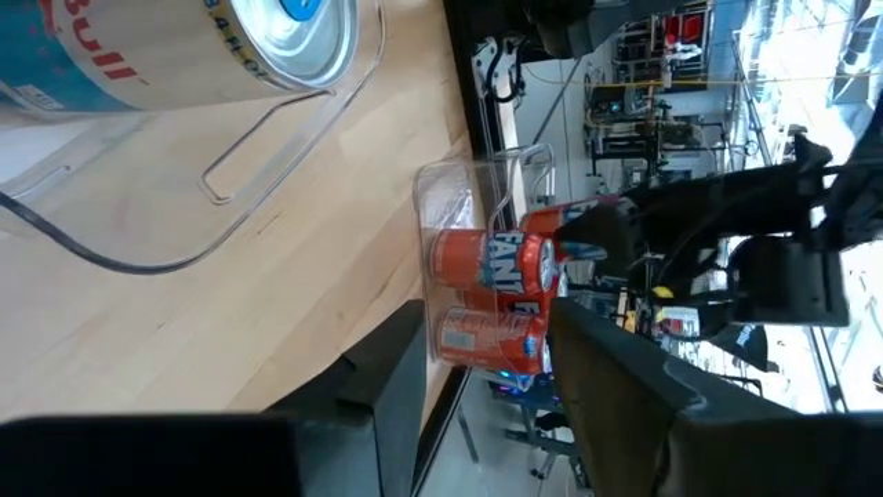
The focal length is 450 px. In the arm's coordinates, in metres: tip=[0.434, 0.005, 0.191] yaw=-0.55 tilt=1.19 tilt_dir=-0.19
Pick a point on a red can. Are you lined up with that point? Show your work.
Red can: pixel (489, 340)
Going straight down, the gripper lands at: (36, 286)
Offset right in the image: about 0.353 m
Offset up in the image: about -0.088 m
Image right, in the arm's axes = (cos(yaw), sin(yaw)) = (cos(-0.55), sin(-0.55)) = (0.853, -0.523)
Image up, in the arm's axes = (-sin(yaw), cos(yaw)) = (0.523, 0.853)
Move = offset right * image right + offset up * image up = 0.353 * (0.853, -0.523) + (-0.088) * (0.523, 0.853) = (0.255, -0.260) m
New position = tip + move = (0.434, 0.005) + (0.255, -0.260) = (0.689, -0.255) m
Length of the move = sqrt(0.255^2 + (-0.260)^2) = 0.364 m
Lined up (within 0.02 m)? 0.364 >= 0.02, so no
